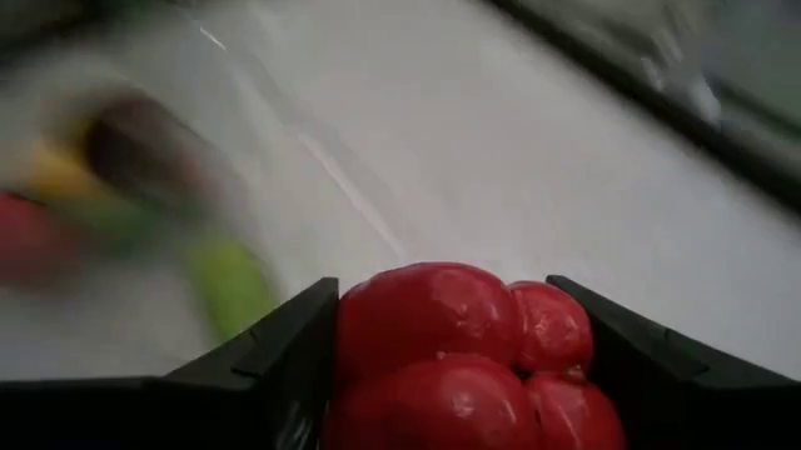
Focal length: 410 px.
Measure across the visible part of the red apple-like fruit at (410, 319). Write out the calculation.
Physical span ~ 3.8 cm
Edge pixels: (338, 328), (517, 308)
Apparent span = sqrt((517 - 338)**2 + (328 - 308)**2) = 180 px
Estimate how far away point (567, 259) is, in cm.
28.7
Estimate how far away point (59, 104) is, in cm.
40.1
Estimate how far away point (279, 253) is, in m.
0.305
